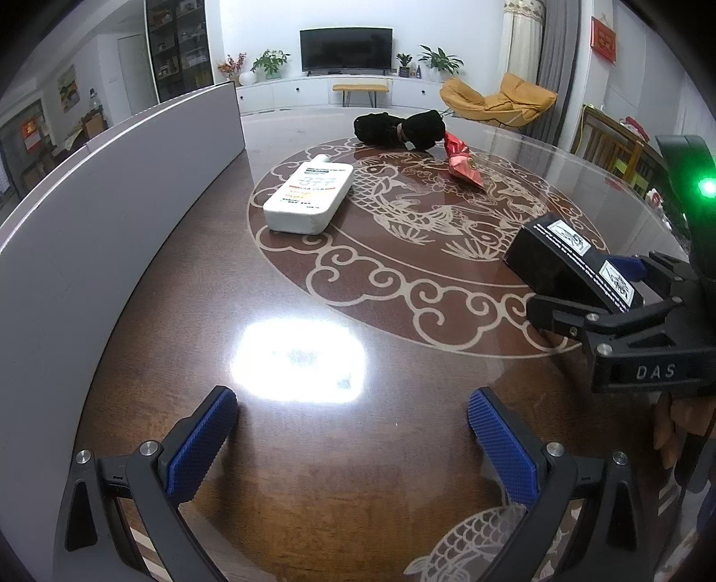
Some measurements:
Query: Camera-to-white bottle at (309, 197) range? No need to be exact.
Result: about 16 cm
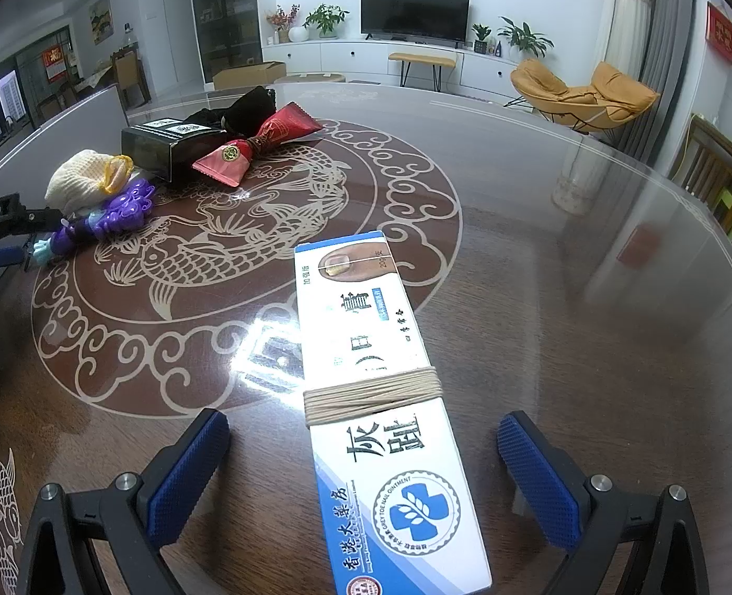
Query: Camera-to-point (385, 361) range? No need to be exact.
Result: about 11 cm
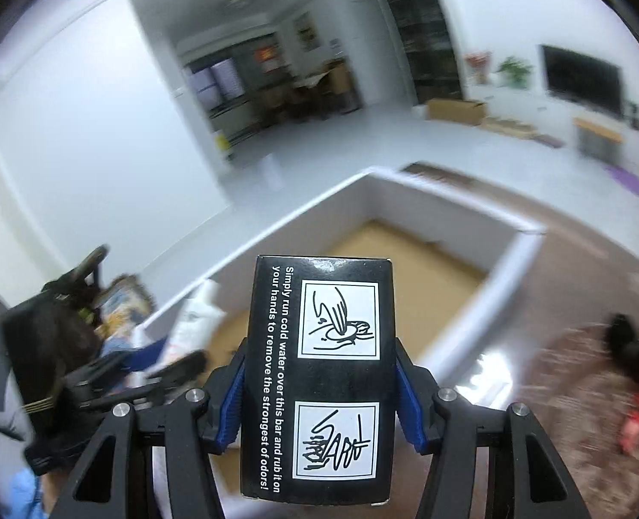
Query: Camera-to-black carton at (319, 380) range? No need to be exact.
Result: about 9 cm
